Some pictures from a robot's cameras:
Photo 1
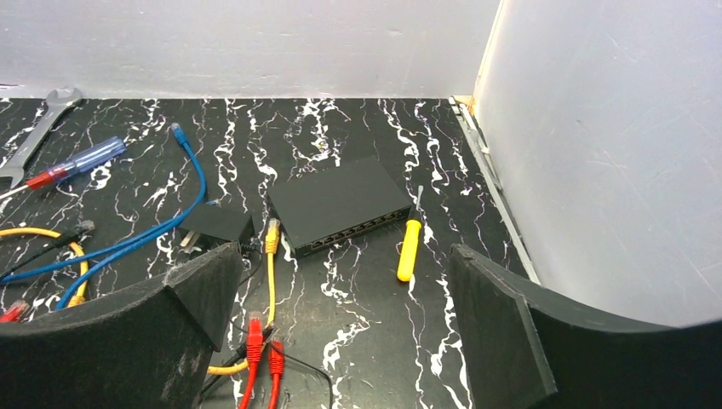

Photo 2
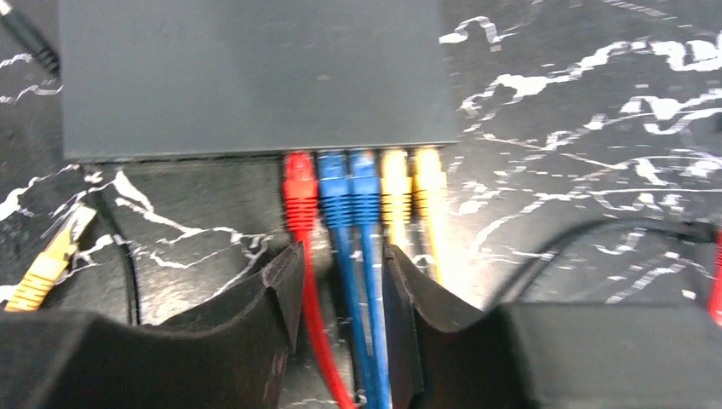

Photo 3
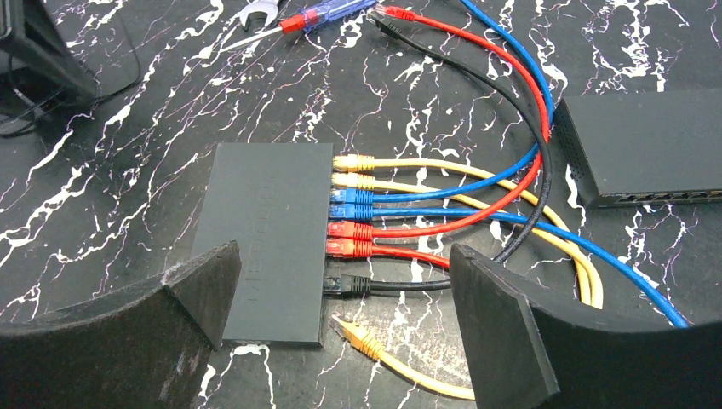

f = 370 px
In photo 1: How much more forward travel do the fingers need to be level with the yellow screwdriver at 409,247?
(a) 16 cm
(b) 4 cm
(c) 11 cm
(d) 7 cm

(a) 16 cm

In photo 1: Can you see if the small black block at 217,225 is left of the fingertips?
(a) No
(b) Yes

(b) Yes

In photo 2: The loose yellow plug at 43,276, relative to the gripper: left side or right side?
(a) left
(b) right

(a) left

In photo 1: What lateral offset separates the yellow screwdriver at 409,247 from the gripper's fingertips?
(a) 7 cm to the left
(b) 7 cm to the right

(b) 7 cm to the right

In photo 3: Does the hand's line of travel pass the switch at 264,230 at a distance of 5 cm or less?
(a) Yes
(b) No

(b) No

